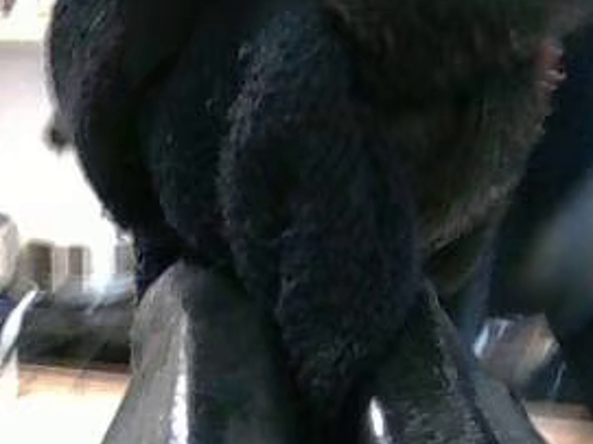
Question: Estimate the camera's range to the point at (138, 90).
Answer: About 8.0 cm

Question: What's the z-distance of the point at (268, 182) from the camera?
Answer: About 6.6 cm

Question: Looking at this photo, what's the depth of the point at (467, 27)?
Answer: About 6.8 cm

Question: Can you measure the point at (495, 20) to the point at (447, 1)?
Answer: About 0.4 cm

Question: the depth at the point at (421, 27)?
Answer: About 6.7 cm

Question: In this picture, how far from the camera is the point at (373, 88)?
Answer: About 6.9 cm

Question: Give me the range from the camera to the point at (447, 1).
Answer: About 6.7 cm

